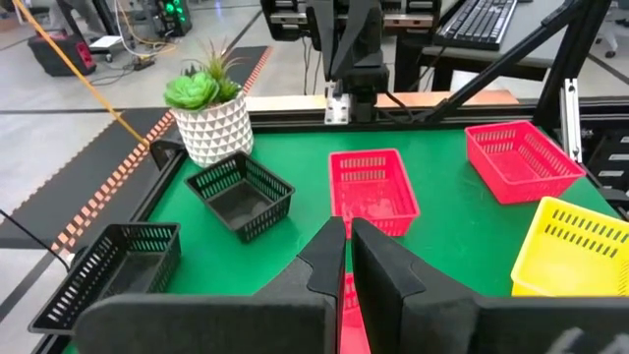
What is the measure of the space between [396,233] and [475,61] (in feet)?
1.910

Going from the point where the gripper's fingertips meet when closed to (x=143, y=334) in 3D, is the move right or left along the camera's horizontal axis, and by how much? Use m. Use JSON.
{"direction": "left", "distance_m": 0.030}

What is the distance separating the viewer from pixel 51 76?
12.030ft

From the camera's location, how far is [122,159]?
2.246 metres

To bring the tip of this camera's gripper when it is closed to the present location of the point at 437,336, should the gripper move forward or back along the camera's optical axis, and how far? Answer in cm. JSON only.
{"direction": "back", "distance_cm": 6.5}

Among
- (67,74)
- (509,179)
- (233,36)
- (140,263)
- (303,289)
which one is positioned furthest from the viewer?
(233,36)

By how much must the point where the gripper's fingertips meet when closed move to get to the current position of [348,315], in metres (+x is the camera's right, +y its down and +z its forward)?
(0.026, 0.138, 0.260)

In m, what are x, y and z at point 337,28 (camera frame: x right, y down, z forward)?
(0.021, -0.152, 0.317)

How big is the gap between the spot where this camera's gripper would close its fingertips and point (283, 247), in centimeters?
36.3

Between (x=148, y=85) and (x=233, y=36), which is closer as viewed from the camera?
(x=148, y=85)

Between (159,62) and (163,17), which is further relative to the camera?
(163,17)

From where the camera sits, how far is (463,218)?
1.539 ft

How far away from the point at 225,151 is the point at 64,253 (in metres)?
1.613

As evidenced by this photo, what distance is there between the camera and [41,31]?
0.921m

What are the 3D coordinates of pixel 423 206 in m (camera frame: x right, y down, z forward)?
(0.166, 0.041, 0.497)

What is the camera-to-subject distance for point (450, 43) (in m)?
0.814

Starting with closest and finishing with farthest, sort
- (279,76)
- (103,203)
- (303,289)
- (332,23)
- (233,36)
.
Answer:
(303,289) < (332,23) < (103,203) < (279,76) < (233,36)

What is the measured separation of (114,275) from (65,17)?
451.9 cm

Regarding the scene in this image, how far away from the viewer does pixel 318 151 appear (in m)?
0.629

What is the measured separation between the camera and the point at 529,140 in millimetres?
540

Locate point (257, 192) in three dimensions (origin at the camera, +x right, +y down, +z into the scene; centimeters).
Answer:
(-10.2, 2.1, 55.2)

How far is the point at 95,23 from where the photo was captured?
13.929ft

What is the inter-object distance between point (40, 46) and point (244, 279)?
4.419 m

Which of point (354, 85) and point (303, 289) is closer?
point (303, 289)

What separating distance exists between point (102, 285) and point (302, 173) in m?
0.343

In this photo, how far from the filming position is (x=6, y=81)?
11.881 feet

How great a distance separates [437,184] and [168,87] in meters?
0.487
